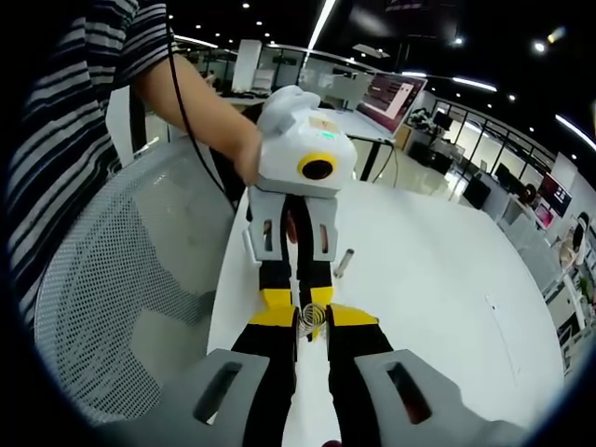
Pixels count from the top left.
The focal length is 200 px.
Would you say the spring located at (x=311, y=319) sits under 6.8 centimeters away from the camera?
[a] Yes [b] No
b
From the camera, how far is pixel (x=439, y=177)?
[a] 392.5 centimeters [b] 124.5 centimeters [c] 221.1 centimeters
a
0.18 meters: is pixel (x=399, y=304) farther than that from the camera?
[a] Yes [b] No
a
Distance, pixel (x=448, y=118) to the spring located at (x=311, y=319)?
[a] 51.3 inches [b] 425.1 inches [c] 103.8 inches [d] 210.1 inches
d
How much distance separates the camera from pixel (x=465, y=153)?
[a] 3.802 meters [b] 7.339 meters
a
